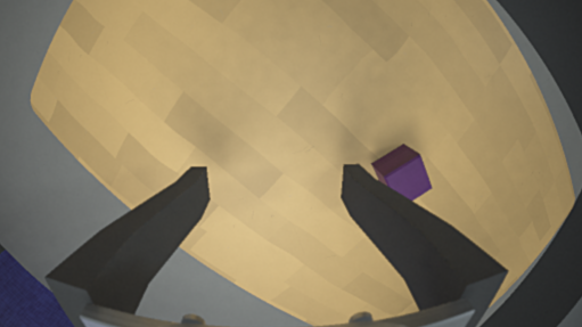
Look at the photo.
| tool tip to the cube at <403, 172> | 0.08m |
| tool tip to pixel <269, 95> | 0.05m |
